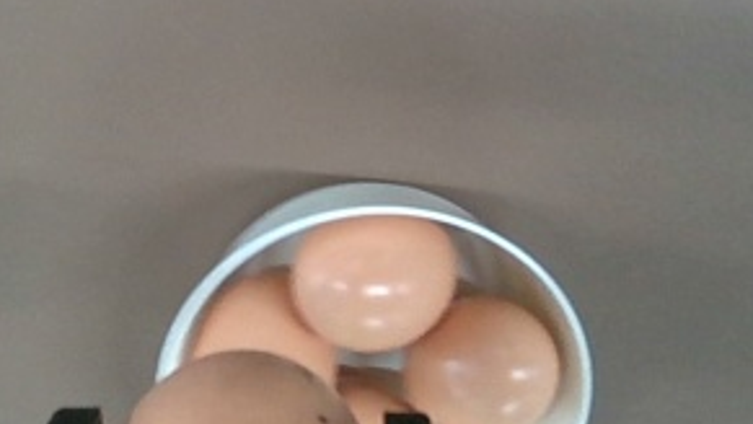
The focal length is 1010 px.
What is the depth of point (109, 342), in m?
0.315
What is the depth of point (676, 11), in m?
0.286
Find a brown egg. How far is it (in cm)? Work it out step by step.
Position in the image: (376, 272)
Edge pixels: (293, 283), (454, 283)
Apparent size = 454 - 293 = 161 px
True size ~ 4.4 cm
Distance = focal length * true size / apparent size = 1010 * 4.4 / 161 = 27.6 cm
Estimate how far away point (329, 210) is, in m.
0.281
